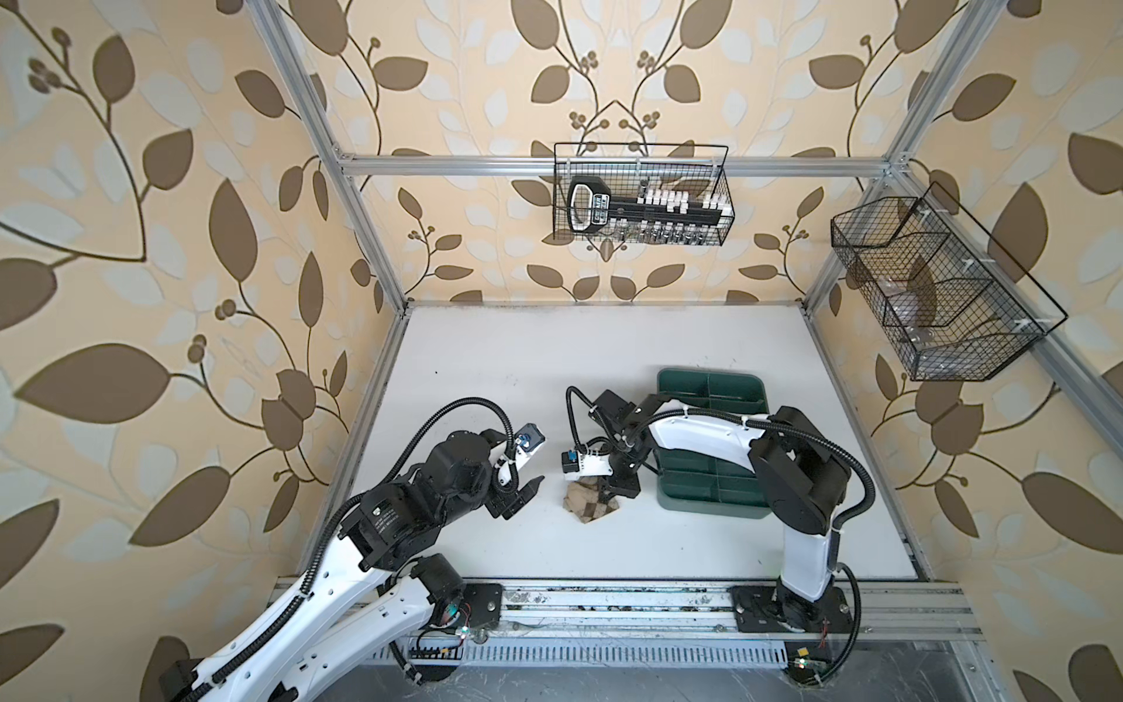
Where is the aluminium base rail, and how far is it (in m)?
(540, 623), 0.737 m
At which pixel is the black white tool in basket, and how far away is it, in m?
(655, 213), 0.840 m
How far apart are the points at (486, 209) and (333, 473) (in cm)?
69.6
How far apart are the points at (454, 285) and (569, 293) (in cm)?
32.6
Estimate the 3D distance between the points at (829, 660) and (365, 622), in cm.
72.0
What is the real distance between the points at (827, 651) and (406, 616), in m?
0.673
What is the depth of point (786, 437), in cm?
54.4
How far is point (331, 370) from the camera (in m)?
0.941
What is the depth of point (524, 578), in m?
0.790
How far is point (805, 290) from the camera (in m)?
1.233
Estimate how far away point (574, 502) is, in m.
0.817
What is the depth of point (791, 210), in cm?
103.6
